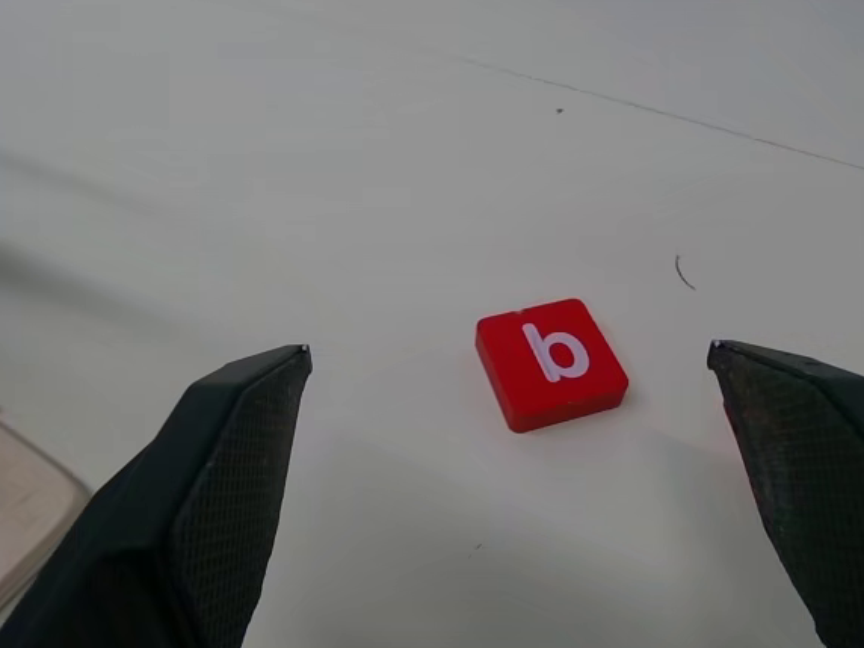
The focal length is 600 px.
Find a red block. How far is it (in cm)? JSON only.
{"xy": [555, 372], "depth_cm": 15.2}
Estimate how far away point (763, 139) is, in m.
0.243
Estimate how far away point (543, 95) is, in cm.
26.5
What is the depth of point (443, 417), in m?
0.160
